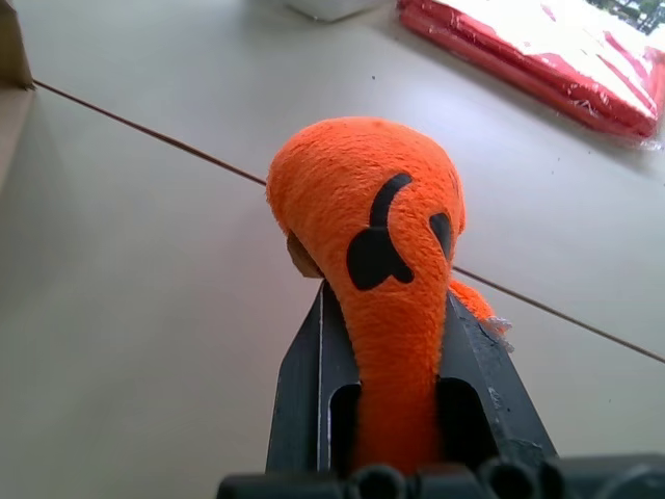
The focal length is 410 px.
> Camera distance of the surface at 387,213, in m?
0.071
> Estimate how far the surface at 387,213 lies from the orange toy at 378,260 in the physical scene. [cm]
0.9
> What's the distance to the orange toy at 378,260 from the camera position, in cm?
6.8
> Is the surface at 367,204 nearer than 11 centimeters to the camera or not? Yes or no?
Yes.
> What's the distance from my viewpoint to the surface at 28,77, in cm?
17.4
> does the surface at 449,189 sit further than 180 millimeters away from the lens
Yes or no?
No.
